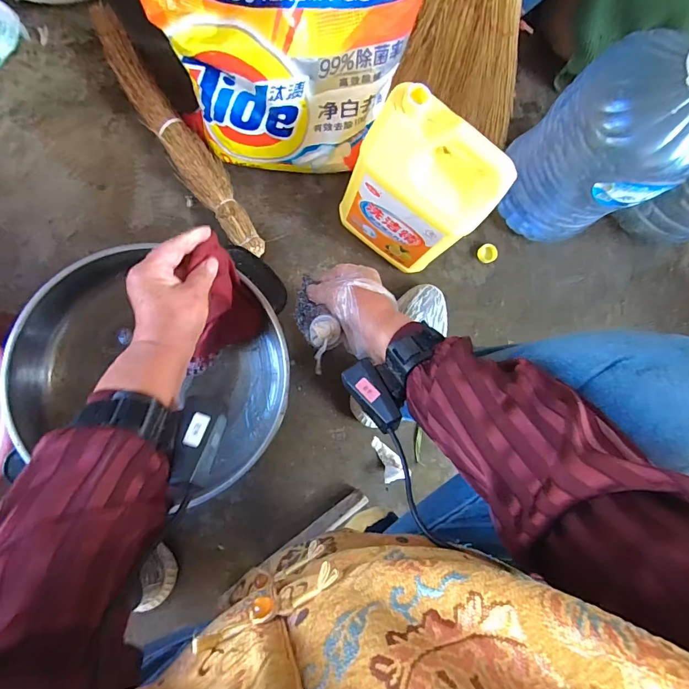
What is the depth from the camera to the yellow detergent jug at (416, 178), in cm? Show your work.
Edges: (467, 121), (364, 244)
Physical size across the view ~ 21.8 cm
Size in the image = sqrt((467 - 364)**2 + (244 - 121)**2) = 160 px
Focal length ~ 400 px
Distance = focal length * physical size / size in the image = 400 * 21.8 / 160 = 54.5 cm
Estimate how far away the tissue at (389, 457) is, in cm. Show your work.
Edges: (375, 436), (391, 483)
Physical size across the view ~ 8.3 cm
Size in the image = sqrt((391 - 375)**2 + (483 - 436)**2) = 50 px
Distance = focal length * physical size / size in the image = 400 * 8.3 / 50 = 66.4 cm
